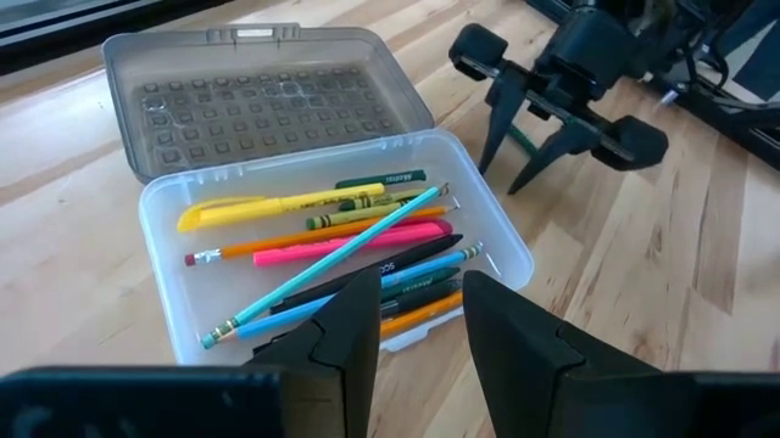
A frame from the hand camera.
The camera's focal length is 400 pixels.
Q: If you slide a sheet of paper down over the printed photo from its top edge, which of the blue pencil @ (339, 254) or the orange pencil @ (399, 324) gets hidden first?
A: the blue pencil
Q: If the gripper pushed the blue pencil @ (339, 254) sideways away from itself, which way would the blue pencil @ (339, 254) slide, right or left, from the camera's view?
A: left
